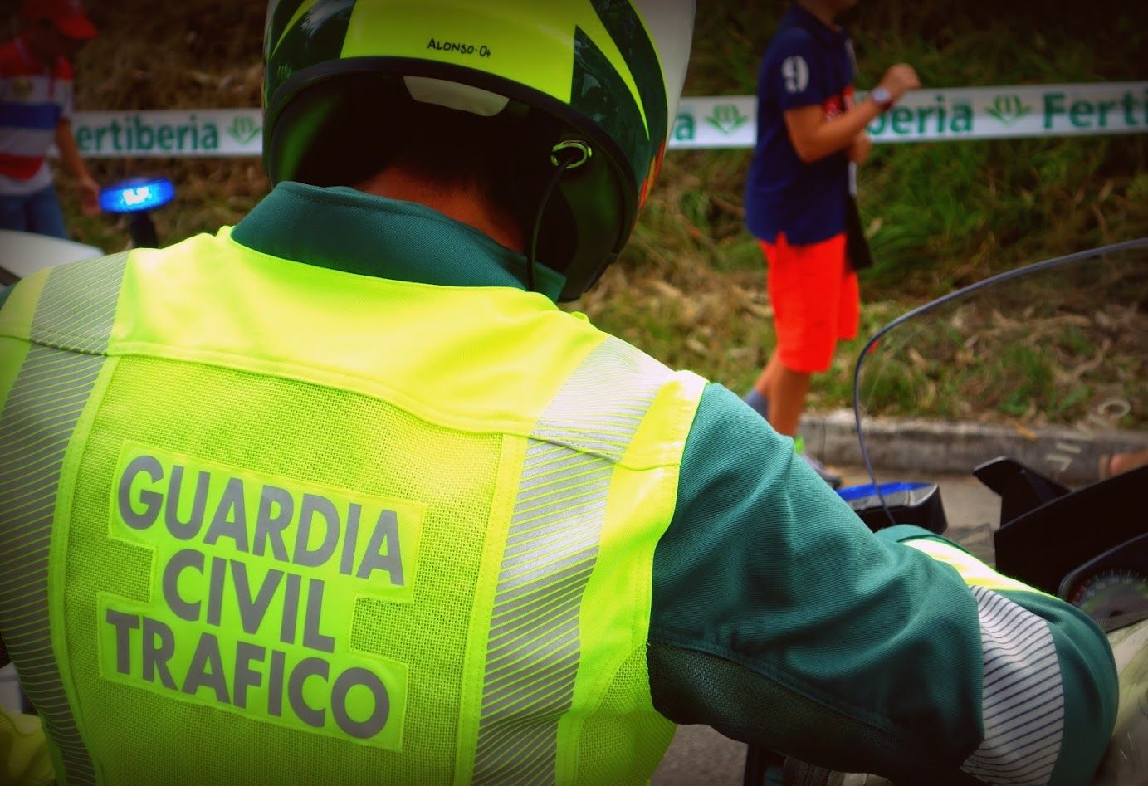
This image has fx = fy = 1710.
How distant is the black cable at (539, 218) from the reflective lettering patch at (260, 594) in cm?
=> About 32.5 centimeters, straight-line.
How far would I have to move to get from the blue plastic object at (137, 195) to the green collar at (383, 240) in a straight line in cm?
=> Approximately 50.6 centimeters.
What depth would a depth sensor at the camera report for the green collar at (383, 240) in cm?
=> Estimated at 108.5 centimeters.
